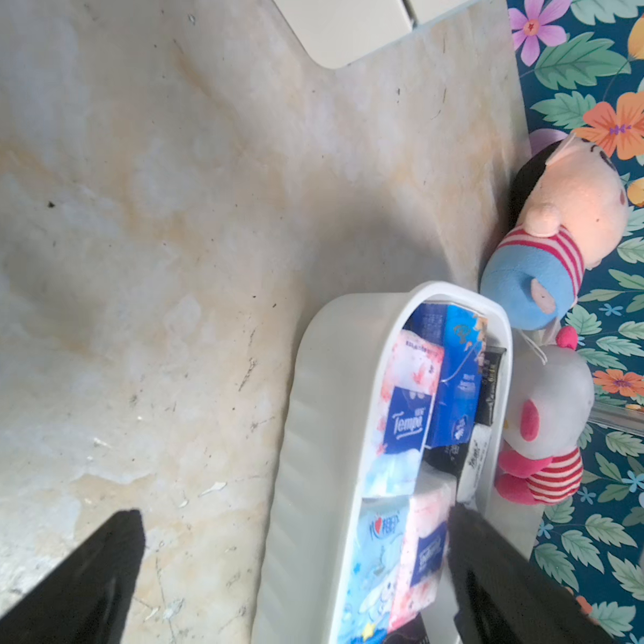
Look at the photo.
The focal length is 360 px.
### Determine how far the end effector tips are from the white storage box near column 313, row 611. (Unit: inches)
3.2 in

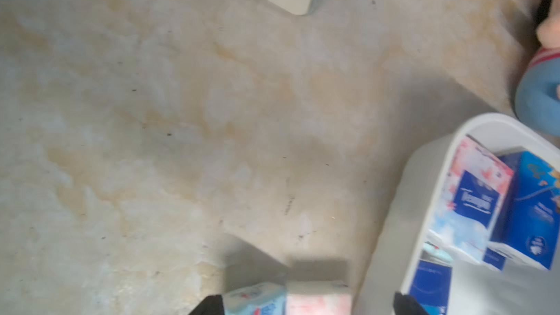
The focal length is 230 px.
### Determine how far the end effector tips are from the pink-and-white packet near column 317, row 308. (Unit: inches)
3.1 in

